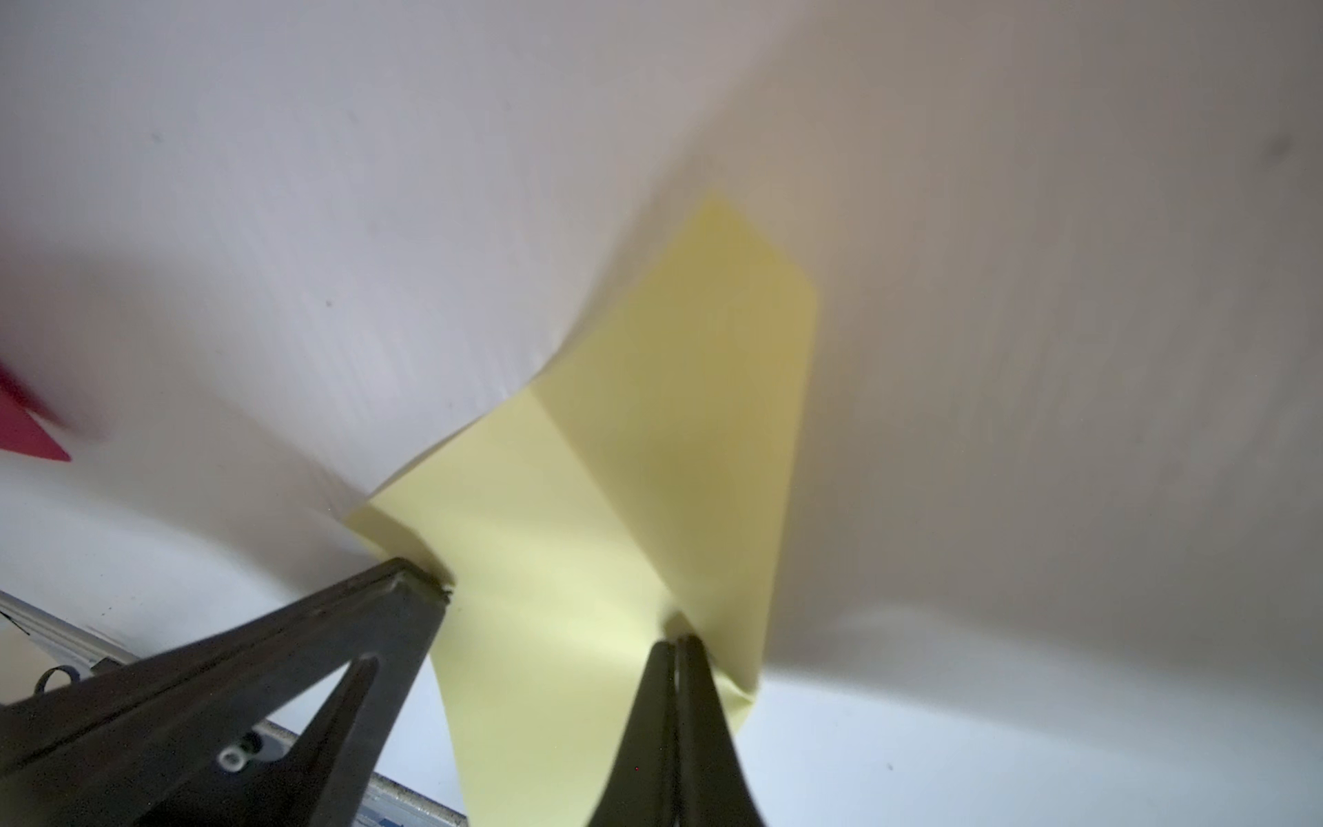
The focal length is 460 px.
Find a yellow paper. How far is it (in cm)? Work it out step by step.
Position in the image: (595, 512)
Endpoints: (507, 402), (756, 683)
Span in pixels = sqrt((756 - 507)^2 + (683 - 402)^2) = 375 px
True span: about 6.9 cm
Depth = focal length * true span / span in pixels = 460 * 6.9 / 375 = 8.5 cm
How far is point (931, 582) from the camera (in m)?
0.068
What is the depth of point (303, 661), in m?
0.091
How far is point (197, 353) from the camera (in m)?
0.090
